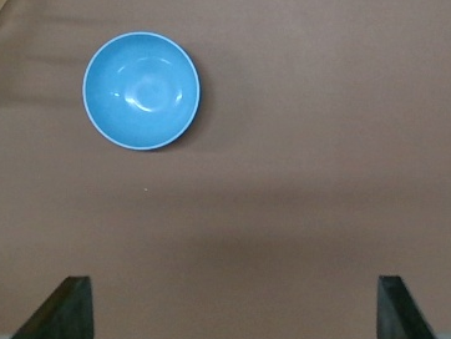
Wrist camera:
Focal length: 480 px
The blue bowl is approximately 135 mm in width.
